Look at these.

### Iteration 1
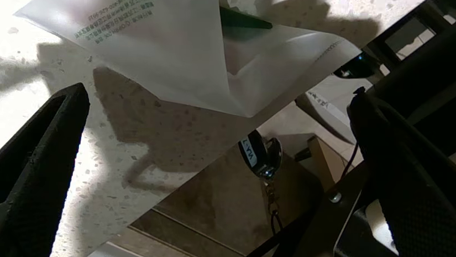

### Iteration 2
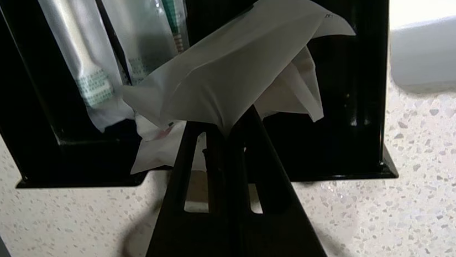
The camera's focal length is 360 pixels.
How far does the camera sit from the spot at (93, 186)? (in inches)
8.0 inches
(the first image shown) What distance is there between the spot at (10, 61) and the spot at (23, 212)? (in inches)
3.3 inches
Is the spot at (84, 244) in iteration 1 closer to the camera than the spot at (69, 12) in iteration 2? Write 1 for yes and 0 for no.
0
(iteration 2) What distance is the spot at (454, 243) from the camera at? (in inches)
9.5 inches
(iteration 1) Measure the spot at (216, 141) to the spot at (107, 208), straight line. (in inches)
3.0 inches
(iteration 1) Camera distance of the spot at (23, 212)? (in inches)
2.9 inches
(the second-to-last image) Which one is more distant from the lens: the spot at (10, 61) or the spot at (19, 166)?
the spot at (10, 61)
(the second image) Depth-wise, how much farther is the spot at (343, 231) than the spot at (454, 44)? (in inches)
2.3 inches
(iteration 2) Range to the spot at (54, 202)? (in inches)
10.7 inches
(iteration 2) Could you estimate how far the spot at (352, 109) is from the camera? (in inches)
7.9 inches
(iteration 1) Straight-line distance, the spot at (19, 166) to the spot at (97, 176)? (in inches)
3.7 inches
